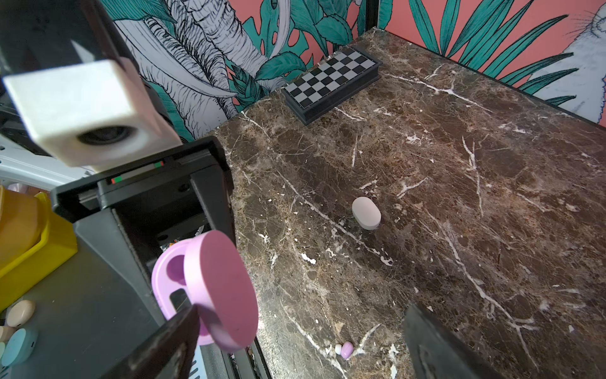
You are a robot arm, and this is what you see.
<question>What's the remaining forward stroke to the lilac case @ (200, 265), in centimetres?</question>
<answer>1.6 cm</answer>
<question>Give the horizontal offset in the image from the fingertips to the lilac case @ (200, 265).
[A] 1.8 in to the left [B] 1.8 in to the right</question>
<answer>A</answer>
